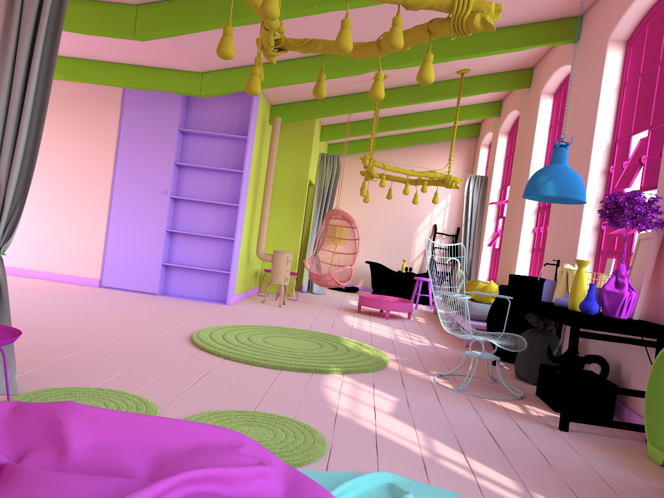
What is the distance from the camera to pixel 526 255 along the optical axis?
831 centimetres

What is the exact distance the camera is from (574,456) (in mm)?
3455

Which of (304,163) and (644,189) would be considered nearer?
(644,189)

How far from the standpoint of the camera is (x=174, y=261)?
8.23 m

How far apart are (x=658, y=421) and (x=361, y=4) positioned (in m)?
4.00

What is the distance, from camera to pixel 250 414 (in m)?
3.35

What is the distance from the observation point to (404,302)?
945cm

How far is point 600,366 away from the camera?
4710 mm

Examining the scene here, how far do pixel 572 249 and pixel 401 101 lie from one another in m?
3.96

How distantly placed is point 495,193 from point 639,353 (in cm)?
678

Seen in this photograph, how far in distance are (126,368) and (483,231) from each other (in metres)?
8.27

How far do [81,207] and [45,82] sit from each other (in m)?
4.93

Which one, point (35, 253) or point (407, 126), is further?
point (407, 126)

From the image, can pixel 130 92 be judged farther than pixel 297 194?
No

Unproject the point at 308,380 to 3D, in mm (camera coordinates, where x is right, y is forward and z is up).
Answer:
(-178, 4444, -964)

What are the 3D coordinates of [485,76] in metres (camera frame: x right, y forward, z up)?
(2.37, 8.89, 2.77)

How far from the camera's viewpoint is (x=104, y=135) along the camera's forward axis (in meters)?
8.02

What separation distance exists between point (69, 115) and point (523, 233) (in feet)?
21.8

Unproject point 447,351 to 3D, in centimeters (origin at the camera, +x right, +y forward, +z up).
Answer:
(132, 659, -110)

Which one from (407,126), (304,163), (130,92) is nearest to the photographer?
(130,92)

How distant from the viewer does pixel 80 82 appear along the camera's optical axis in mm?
8027

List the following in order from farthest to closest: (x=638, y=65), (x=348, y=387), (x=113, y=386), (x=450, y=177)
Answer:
(x=450, y=177) → (x=638, y=65) → (x=348, y=387) → (x=113, y=386)

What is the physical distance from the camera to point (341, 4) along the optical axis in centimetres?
499
